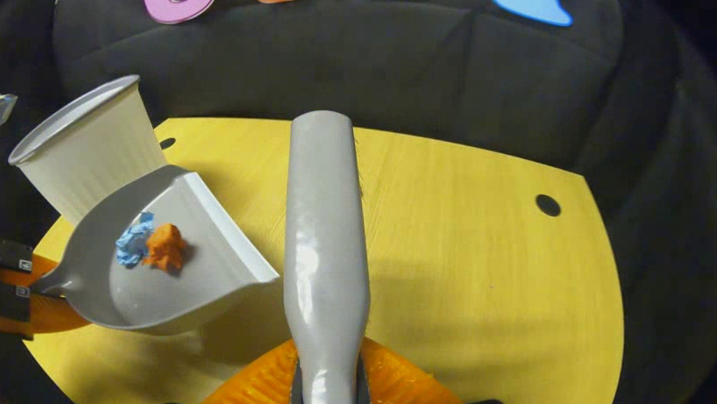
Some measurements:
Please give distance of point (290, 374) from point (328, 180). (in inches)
3.6 in.
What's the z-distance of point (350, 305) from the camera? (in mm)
97 mm.
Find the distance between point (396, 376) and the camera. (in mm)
91 mm.
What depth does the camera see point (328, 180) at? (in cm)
12.6 cm.
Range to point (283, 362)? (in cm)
9.7 cm.
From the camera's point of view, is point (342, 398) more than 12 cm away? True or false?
False.
